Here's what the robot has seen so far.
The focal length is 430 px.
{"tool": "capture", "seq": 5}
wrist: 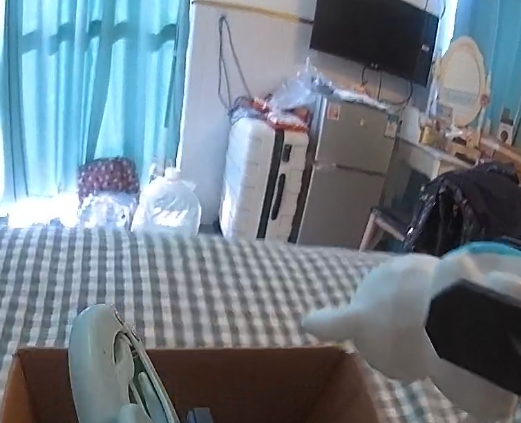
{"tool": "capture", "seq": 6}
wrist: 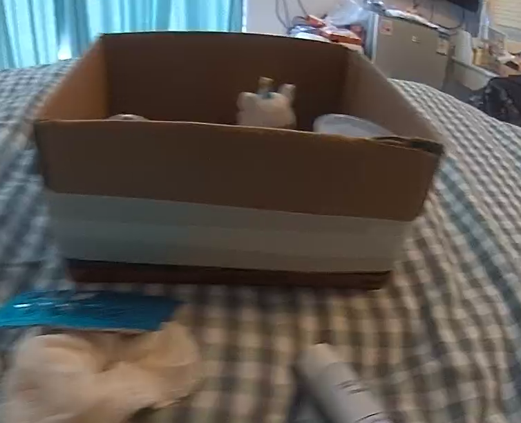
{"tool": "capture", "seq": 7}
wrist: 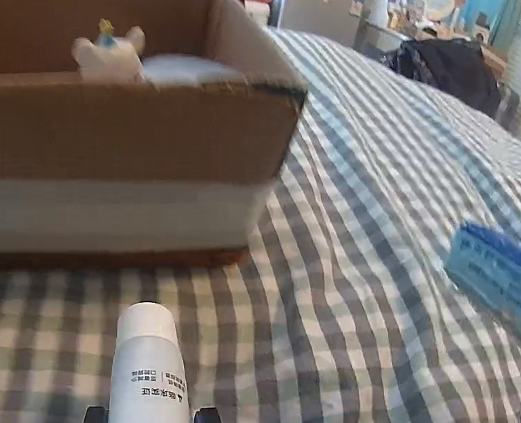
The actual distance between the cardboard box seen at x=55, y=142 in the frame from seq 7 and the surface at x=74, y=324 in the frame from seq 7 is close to 0.3 ft.
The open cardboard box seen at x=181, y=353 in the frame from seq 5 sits 0.8 ft from the camera.
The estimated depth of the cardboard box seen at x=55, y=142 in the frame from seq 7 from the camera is 0.5 ft.
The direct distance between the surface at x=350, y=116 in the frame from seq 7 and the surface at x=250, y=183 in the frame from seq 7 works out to 0.8 ft.
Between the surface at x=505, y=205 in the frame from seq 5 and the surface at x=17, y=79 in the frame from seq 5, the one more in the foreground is the surface at x=505, y=205 in the frame from seq 5.
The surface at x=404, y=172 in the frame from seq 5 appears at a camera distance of 7.2 ft.
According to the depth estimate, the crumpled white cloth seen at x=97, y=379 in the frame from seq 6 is 0.5 ft from the camera.
